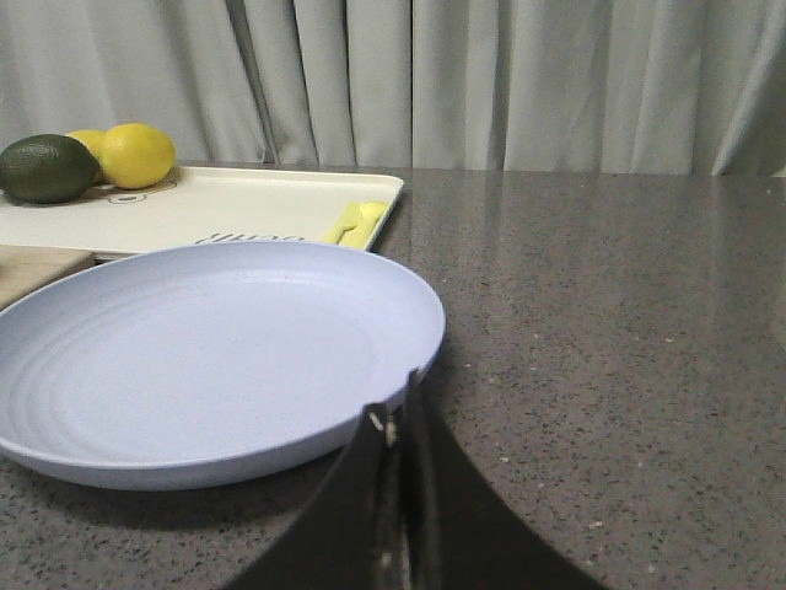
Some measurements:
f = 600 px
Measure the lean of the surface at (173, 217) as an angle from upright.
roughly 89°

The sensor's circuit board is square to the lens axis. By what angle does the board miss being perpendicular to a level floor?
roughly 25°

